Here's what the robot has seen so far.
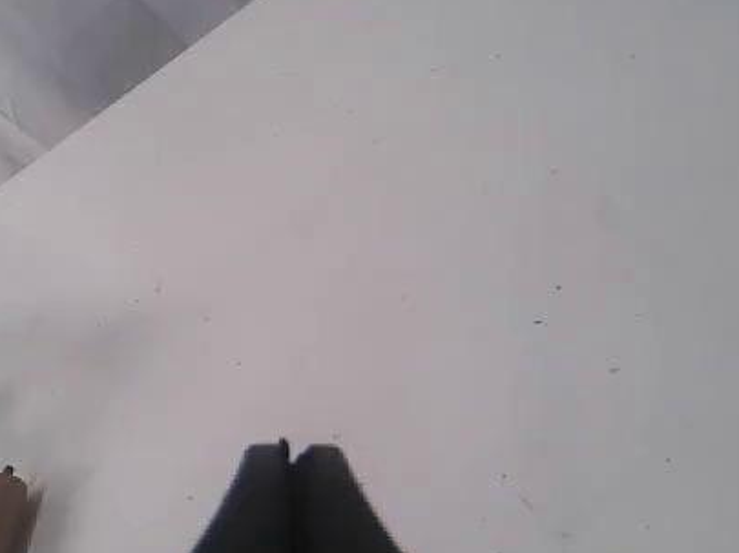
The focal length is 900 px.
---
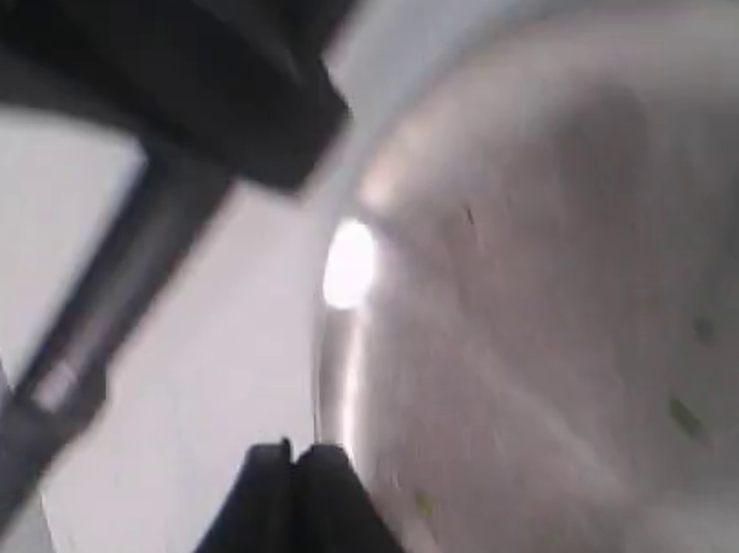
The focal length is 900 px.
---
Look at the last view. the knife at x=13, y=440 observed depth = 196 mm
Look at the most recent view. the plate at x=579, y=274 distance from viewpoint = 261 mm
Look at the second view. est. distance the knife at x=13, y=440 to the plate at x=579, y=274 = 157 mm
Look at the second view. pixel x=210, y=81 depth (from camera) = 158 mm
